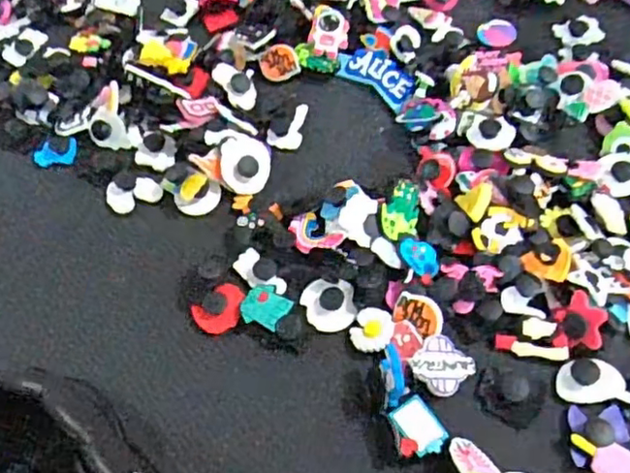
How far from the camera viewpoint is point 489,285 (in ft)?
0.957

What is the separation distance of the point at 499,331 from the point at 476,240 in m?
0.046

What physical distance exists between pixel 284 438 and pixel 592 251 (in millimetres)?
165

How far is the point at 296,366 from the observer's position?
0.290 meters

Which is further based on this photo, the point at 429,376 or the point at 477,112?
the point at 477,112

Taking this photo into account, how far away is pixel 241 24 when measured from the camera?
411mm

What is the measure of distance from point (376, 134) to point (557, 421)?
0.180m

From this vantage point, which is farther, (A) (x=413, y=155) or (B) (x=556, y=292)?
(A) (x=413, y=155)

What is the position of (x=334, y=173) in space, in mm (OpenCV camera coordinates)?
(11, -35, 351)

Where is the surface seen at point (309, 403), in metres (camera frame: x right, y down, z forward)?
(-0.002, 0.074, 0.281)

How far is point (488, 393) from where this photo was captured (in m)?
0.275

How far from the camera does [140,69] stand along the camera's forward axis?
37.5 cm

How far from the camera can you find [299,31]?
0.400 metres

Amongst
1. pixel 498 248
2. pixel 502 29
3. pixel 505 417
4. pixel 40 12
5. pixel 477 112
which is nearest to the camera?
pixel 505 417

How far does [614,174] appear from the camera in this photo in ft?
1.079

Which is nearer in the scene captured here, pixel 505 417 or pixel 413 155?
pixel 505 417

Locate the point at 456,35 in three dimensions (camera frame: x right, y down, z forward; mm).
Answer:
(87, -124, 390)

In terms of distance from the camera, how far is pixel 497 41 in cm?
37.9

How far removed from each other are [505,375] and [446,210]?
3.28 inches

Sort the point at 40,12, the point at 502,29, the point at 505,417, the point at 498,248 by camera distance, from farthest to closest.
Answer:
the point at 40,12 > the point at 502,29 > the point at 498,248 > the point at 505,417

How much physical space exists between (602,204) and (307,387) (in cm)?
16.9

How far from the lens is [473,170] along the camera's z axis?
13.00 inches

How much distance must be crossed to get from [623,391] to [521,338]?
0.149 feet
